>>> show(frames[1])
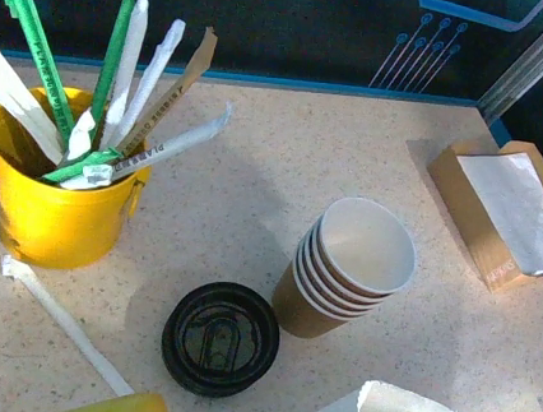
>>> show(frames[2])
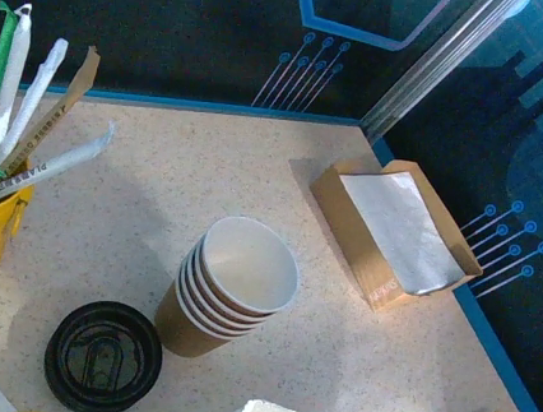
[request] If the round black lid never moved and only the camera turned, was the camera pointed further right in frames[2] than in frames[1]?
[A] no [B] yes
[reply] [B] yes
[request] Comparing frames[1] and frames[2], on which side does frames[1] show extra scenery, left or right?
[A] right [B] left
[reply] [B] left
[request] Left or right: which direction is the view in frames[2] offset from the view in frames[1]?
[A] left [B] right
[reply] [B] right
